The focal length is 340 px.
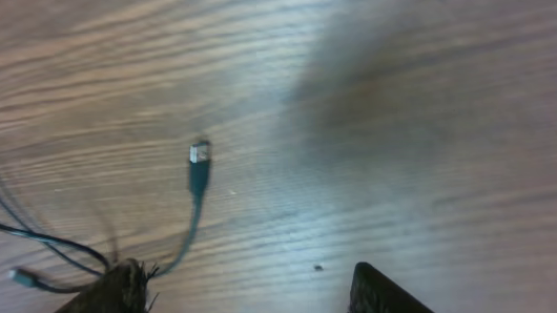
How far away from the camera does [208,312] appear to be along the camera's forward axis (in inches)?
12.25

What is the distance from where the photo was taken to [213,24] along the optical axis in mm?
211

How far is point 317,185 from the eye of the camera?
9.60 inches

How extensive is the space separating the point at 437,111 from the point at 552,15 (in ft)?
0.231

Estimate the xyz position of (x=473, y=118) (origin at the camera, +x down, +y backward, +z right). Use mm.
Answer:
(-23, -211, 116)

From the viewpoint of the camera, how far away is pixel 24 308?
35.7 centimetres

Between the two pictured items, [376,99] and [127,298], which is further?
[376,99]

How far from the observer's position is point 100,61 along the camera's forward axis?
0.231 m

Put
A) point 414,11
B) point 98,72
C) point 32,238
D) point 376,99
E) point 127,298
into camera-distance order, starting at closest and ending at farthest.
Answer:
point 127,298 < point 414,11 < point 376,99 < point 98,72 < point 32,238

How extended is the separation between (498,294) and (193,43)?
27.7 cm

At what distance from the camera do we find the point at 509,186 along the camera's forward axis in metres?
0.224

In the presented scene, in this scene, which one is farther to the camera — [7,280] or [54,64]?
[7,280]

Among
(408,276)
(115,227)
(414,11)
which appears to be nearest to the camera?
(414,11)

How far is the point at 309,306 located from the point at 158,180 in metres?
0.163

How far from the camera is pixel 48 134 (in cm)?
26.2

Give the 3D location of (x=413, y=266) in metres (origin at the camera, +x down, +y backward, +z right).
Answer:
(0.081, -0.258, 0.099)

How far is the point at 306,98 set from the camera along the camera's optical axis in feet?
0.725

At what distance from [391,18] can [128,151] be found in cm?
20.4

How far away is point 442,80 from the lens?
0.205 m

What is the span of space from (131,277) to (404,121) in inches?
7.26

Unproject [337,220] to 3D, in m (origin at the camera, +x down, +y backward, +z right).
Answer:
(0.046, -0.252, 0.043)

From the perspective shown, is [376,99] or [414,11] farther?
[376,99]

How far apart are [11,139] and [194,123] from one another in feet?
0.555
